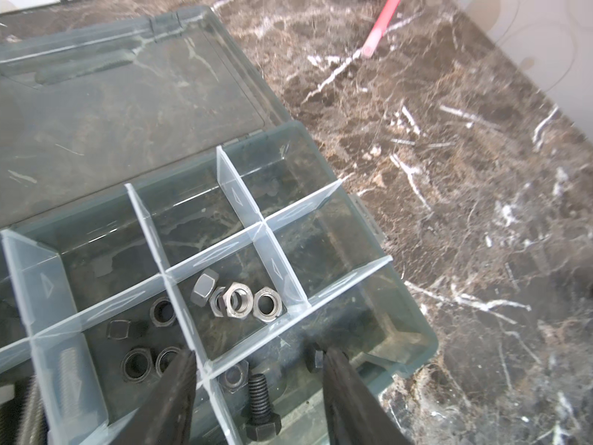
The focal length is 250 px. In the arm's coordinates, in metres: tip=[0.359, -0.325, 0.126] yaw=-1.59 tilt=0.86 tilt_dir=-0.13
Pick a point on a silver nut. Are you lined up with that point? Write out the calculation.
Silver nut: pixel (265, 316)
Spot straight below the gripper: (244, 354)
Offset right in the image ~ 0.021 m
Offset up in the image ~ 0.022 m
Image right, in the arm's axes = (cos(yaw), sin(yaw)) = (cos(-1.59), sin(-1.59)) = (-0.019, -1.000)
Image up, in the arm's axes = (-sin(yaw), cos(yaw)) = (1.000, -0.019)
Move = offset right * image right + offset up * image up = 0.021 * (-0.019, -1.000) + 0.022 * (1.000, -0.019) = (0.022, -0.021) m
Goal = tip + move = (0.359, -0.325) + (0.022, -0.021) = (0.381, -0.346) m
Length of the move = sqrt(0.022**2 + (-0.021)**2) = 0.030 m
Lined up (within 0.02 m)? 0.030 >= 0.02, so no
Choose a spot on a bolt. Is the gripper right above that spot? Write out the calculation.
Bolt: pixel (263, 427)
Spot straight below the gripper: (244, 354)
Offset right in the image ~ 0.016 m
Offset up in the image ~ -0.043 m
Image right, in the arm's axes = (cos(yaw), sin(yaw)) = (cos(-1.59), sin(-1.59)) = (-0.019, -1.000)
Image up, in the arm's axes = (-sin(yaw), cos(yaw)) = (1.000, -0.019)
Move = offset right * image right + offset up * image up = 0.016 * (-0.019, -1.000) + (-0.043) * (1.000, -0.019) = (-0.043, -0.015) m
Goal = tip + move = (0.359, -0.325) + (-0.043, -0.015) = (0.316, -0.340) m
Length of the move = sqrt((-0.043)**2 + (-0.015)**2) = 0.046 m
Lined up (within 0.02 m)? 0.046 >= 0.02, so no
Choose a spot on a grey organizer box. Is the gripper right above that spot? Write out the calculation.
Grey organizer box: pixel (78, 223)
Spot straight below the gripper: (244, 354)
Offset right in the image ~ -0.122 m
Offset up in the image ~ 0.080 m
Image right, in the arm's axes = (cos(yaw), sin(yaw)) = (cos(-1.59), sin(-1.59)) = (-0.019, -1.000)
Image up, in the arm's axes = (-sin(yaw), cos(yaw)) = (1.000, -0.019)
Move = offset right * image right + offset up * image up = -0.122 * (-0.019, -1.000) + 0.080 * (1.000, -0.019) = (0.082, 0.120) m
Goal = tip + move = (0.359, -0.325) + (0.082, 0.120) = (0.441, -0.205) m
Length of the move = sqrt(0.082**2 + 0.120**2) = 0.145 m
Lined up (within 0.02 m)? 0.145 >= 0.02, so no
